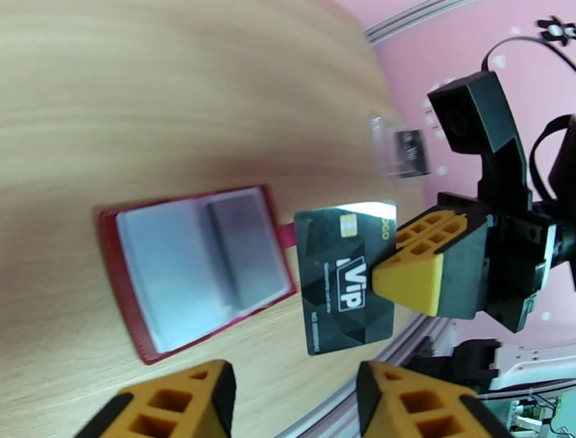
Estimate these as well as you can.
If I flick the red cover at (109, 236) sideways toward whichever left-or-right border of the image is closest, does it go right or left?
left

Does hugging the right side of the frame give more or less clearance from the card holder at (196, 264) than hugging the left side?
more

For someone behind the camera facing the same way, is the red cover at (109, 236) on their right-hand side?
no

